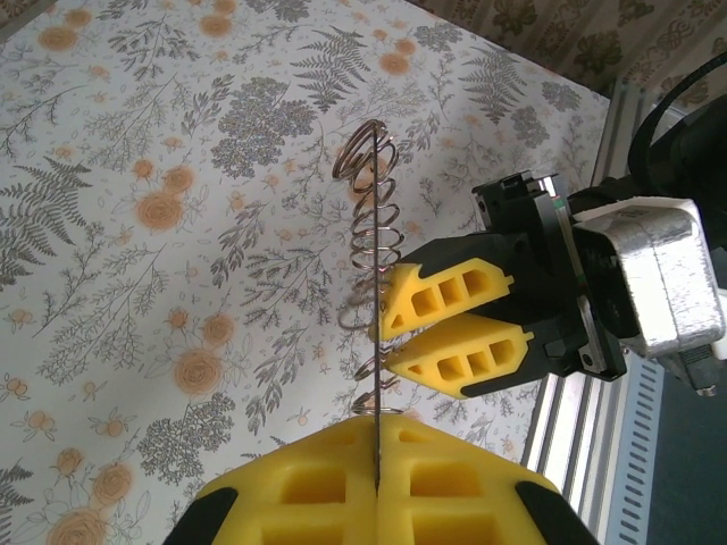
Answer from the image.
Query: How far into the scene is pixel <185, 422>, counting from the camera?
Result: Pixel <185, 422> sits about 38.1cm away.
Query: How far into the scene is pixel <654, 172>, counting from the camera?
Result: Pixel <654, 172> sits about 21.8cm away.
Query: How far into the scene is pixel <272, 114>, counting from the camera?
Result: Pixel <272, 114> sits about 53.1cm away.
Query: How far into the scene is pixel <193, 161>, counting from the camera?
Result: Pixel <193, 161> sits about 48.5cm away.
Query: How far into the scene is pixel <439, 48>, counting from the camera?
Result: Pixel <439, 48> sits about 63.3cm away.
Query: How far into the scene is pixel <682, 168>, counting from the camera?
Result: Pixel <682, 168> sits about 19.5cm away.
